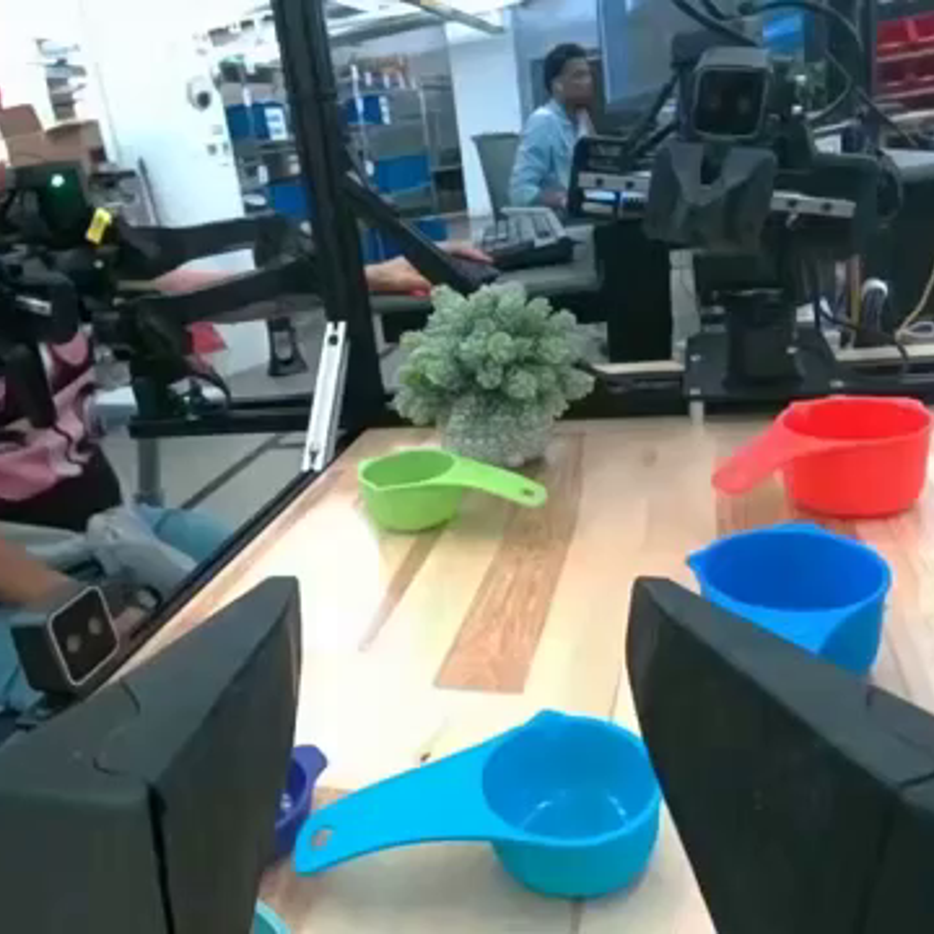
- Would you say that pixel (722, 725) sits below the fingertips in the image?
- yes
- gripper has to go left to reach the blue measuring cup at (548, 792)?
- no
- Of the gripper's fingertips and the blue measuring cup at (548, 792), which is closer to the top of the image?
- the gripper's fingertips
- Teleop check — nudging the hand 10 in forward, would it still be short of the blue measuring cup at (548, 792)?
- no
